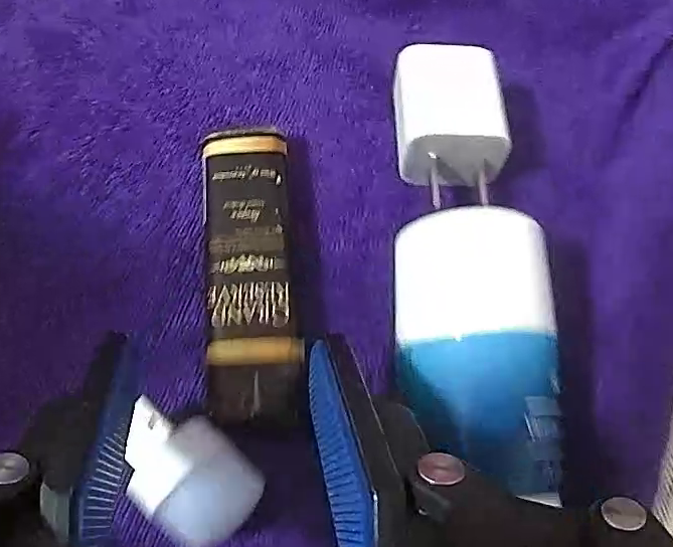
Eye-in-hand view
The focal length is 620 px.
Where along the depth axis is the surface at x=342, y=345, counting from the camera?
5 inches
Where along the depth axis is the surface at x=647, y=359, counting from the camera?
5 inches
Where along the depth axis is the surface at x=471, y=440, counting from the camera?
5 inches
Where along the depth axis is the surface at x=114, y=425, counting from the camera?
4 inches
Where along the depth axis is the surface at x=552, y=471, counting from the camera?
5 inches
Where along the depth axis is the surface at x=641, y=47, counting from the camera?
6 inches
